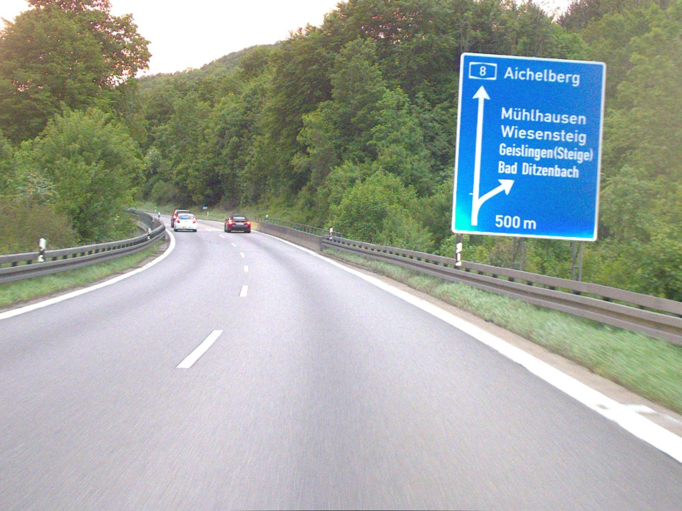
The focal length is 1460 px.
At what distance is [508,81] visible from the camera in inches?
1767

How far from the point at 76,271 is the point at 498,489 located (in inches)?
1260

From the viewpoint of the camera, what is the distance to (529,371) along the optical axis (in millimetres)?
16538

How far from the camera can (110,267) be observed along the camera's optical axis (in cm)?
4450

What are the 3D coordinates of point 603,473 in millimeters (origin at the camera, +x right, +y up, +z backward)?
(1701, -1406, -9452)

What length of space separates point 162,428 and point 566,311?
44.2ft

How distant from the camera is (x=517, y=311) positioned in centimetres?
2481

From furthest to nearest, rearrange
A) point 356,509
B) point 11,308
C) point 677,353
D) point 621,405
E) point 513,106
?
point 513,106 > point 11,308 > point 677,353 > point 621,405 > point 356,509

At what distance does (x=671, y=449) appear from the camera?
34.8 ft

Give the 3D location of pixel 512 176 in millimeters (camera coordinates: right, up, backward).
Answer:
(5285, 2413, -44869)

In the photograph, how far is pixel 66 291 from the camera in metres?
34.2

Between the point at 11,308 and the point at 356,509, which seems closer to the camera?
the point at 356,509

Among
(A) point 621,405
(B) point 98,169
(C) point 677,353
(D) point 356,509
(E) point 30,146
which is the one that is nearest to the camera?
(D) point 356,509

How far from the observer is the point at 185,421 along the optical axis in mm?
11865

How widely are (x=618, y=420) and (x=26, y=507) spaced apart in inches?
229

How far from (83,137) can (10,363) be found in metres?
53.2

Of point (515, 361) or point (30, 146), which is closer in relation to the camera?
point (515, 361)

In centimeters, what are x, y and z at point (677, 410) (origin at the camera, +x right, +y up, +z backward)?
(302, -138, -1309)

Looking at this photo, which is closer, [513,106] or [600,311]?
[600,311]

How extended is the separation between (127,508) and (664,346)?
9242 mm

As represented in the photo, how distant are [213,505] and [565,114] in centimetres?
3788

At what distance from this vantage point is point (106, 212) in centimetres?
6987

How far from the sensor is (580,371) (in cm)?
1662
